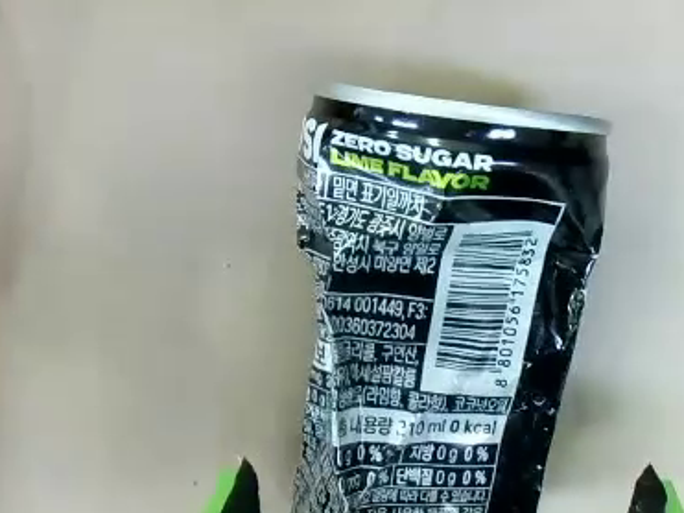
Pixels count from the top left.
Out of the point at (498, 406) and the point at (152, 130), the one further from the camera is the point at (152, 130).
Depth-wise, of the crushed black can at (430, 375) and the point at (644, 98), the nearer is the crushed black can at (430, 375).
Seen from the camera, the point at (50, 382) lies at a depth of 15.3cm.
Straight-line distance, the point at (209, 226) to the crushed black can at (430, 375): 6.5cm.
The point at (209, 226) lies at roughly 14.4cm from the camera.
The scene depth at the point at (170, 205) is 14.3cm.
The camera is separated from the point at (552, 347) by 10.4cm.
